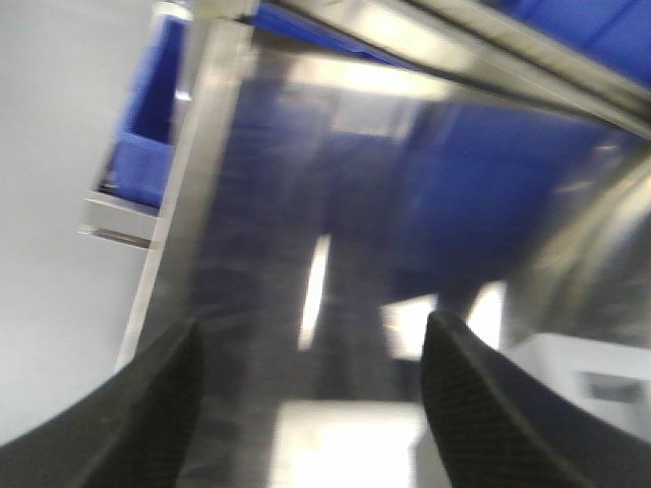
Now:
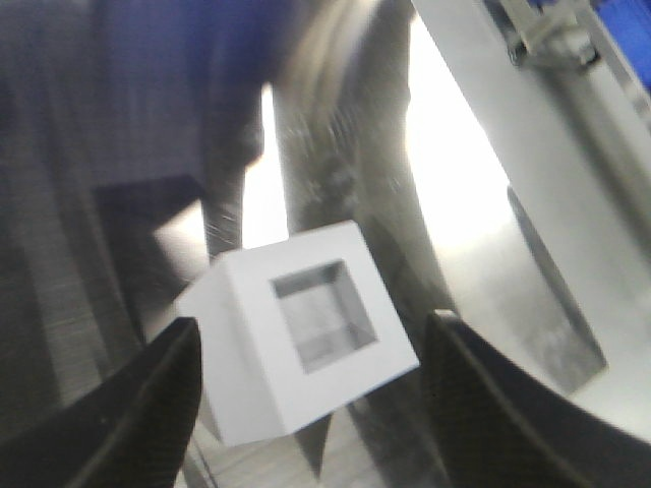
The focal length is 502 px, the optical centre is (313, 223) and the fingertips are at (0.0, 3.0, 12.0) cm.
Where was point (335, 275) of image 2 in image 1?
[632, 396]
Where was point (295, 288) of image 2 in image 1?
[597, 394]
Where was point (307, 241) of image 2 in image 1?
[617, 352]
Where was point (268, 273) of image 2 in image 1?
[581, 364]
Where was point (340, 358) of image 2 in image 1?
out of view
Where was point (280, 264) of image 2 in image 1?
[591, 361]
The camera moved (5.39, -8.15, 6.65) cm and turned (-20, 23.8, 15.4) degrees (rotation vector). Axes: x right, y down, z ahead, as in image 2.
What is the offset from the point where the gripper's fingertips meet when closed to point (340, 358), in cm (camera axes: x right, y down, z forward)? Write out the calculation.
In image 1: out of view, so can't triangulate
Depth ≈ 25.3 cm
Right of the camera = (x - centre x) * depth / focal length = (340 - 313) * 25.3 / 502 = 1.4 cm
Down from the camera = (y - centre y) * depth / focal length = (358 - 223) * 25.3 / 502 = 6.8 cm
From the fingertips = (right, down, depth) - fingertips = (1.4, 6.8, 25.3) - (0.0, 3.0, 12.0) = (1.4, 3.8, 13.3) cm
Between the fingers? no
